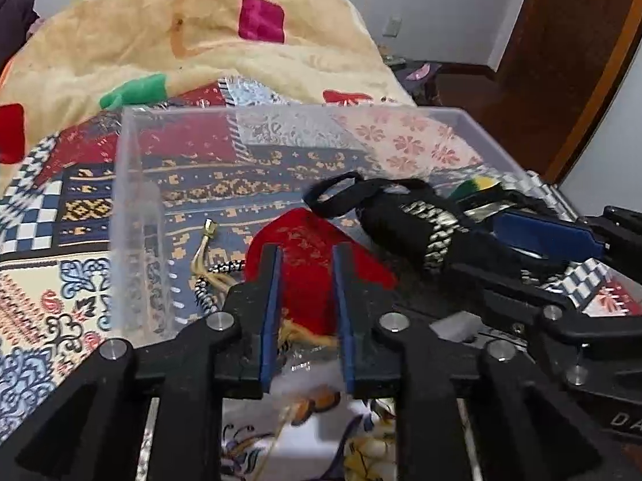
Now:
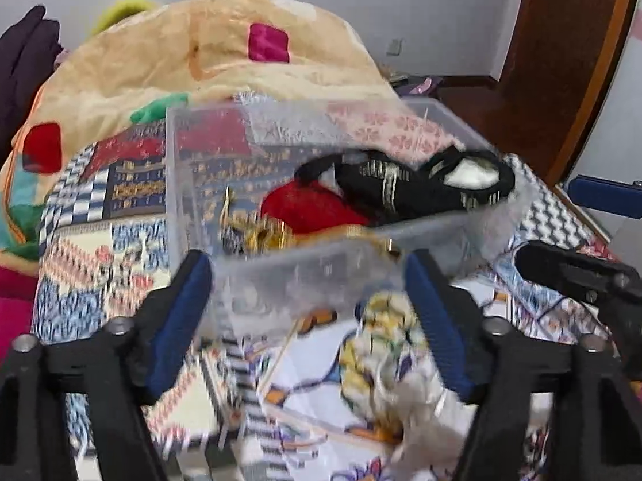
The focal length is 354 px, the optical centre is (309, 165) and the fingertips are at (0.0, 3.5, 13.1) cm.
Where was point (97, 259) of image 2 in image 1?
[44, 308]
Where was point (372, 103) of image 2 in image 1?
[375, 96]
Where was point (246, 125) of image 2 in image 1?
[231, 122]
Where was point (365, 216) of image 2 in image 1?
[393, 269]
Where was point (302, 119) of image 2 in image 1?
[297, 114]
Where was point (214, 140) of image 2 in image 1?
[192, 140]
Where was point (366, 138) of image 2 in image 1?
[368, 137]
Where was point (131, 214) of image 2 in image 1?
[84, 245]
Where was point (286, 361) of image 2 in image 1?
[278, 457]
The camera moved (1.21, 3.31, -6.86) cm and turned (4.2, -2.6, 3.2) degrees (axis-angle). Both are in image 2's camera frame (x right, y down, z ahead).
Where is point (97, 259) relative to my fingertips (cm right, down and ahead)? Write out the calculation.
Match in image 1: (44, 308)
Lens distortion: too large to triangulate
Estimated depth ≈ 21.7 cm
Right of the camera ≈ -15.4 cm
Down from the camera ≈ 6.9 cm
From the fingertips = (right, down, depth) - fingertips = (-15.4, 6.9, 21.7) - (0.0, 3.5, 13.1) = (-15.4, 3.4, 8.6) cm
Between the fingers? no
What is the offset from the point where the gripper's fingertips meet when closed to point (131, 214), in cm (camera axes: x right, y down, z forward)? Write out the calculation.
Match in image 1: (84, 245)
Lens distortion: too large to triangulate
Estimated depth ≈ 25.8 cm
Right of the camera ≈ -14.4 cm
Down from the camera ≈ 4.0 cm
From the fingertips = (right, down, depth) - fingertips = (-14.4, 4.0, 25.8) - (0.0, 3.5, 13.1) = (-14.4, 0.5, 12.7) cm
Between the fingers? no
